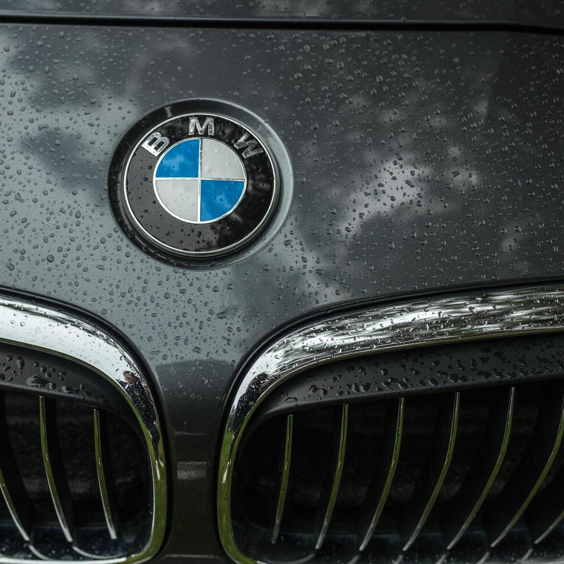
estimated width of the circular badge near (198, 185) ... 0.082 metres
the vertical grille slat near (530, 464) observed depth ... 0.532 metres
